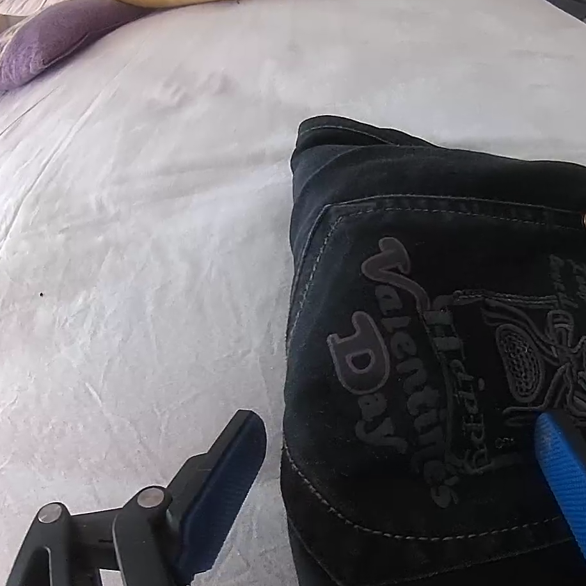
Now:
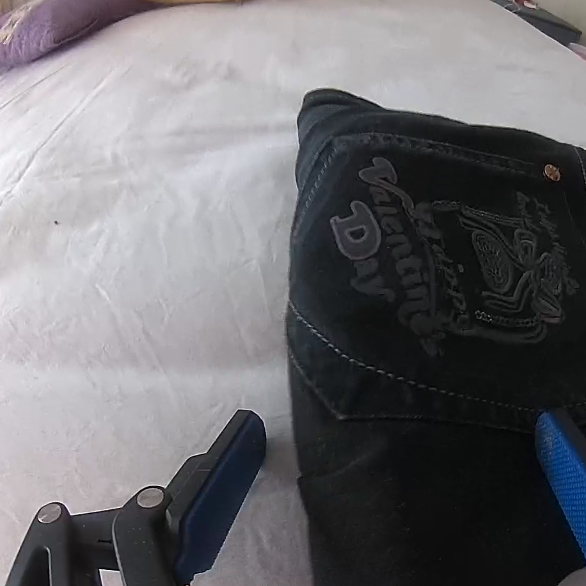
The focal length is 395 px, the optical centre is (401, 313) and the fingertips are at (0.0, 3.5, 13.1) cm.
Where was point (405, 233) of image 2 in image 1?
[419, 354]
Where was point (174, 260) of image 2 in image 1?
[165, 351]
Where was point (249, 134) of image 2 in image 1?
[243, 168]
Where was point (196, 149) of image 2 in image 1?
[185, 191]
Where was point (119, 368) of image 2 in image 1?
[125, 482]
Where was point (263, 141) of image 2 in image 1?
[259, 177]
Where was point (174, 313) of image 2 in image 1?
[171, 422]
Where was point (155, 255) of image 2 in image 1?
[145, 344]
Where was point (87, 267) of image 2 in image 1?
[76, 357]
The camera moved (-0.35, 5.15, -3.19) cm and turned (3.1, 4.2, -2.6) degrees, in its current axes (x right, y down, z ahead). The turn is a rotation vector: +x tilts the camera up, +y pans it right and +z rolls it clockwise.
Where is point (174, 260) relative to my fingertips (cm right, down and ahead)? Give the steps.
Same point in image 1: (165, 351)
Lens distortion: too large to triangulate
Depth: about 19.3 cm
Right of the camera: about -12.7 cm
Down from the camera: about -3.0 cm
Offset = (right, down, depth) - fingertips = (-12.7, -3.0, 19.3) - (0.0, 3.5, 13.1) = (-12.7, -6.5, 6.2) cm
Would the fingertips close on that exact spot? no
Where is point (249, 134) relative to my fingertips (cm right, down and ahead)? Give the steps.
Same point in image 1: (243, 168)
Lens distortion: too large to triangulate
Depth: about 28.0 cm
Right of the camera: about -12.3 cm
Down from the camera: about -14.5 cm
Offset = (right, down, depth) - fingertips = (-12.3, -14.5, 28.0) - (0.0, 3.5, 13.1) = (-12.3, -18.0, 14.9) cm
Would the fingertips close on that exact spot? no
